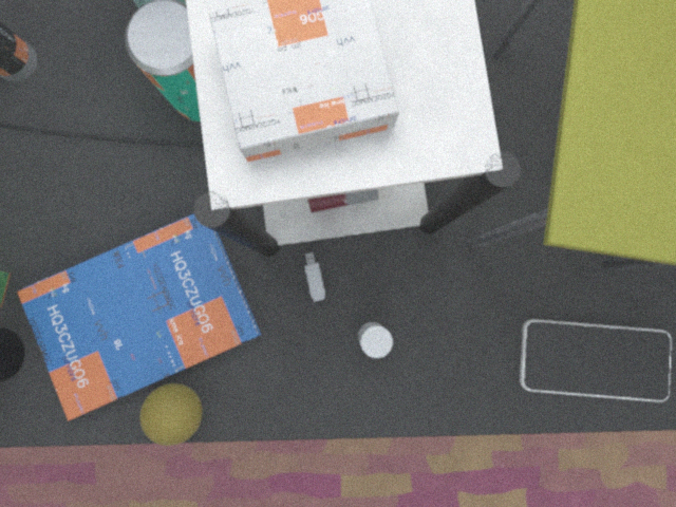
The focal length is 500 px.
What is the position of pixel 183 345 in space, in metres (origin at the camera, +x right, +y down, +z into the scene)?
(-0.153, 0.091, 0.497)

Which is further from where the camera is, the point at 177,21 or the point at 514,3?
the point at 514,3

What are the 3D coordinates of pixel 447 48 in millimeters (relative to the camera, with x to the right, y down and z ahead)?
(64, -120, 293)

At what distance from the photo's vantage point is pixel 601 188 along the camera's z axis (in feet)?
0.92

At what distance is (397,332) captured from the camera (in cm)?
51.5

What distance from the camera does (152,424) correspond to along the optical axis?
45.5cm

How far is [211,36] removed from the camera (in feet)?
0.96

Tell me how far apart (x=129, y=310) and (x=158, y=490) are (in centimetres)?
111.7

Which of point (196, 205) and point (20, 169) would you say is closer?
point (196, 205)

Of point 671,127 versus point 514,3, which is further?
point 514,3

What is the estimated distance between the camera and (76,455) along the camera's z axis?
4.599ft

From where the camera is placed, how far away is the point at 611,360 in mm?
505

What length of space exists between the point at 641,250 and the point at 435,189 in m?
0.27

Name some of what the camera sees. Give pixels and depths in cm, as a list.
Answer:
- can [166, 52]: 41.2 cm
- book [137, 315]: 49.9 cm
- cylinder [375, 340]: 45.6 cm
- phone [596, 360]: 50.5 cm

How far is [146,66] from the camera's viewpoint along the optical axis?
41.2cm

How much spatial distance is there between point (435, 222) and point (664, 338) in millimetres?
273

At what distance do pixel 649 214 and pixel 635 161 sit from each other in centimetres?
3.1

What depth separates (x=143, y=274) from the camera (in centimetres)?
50.2
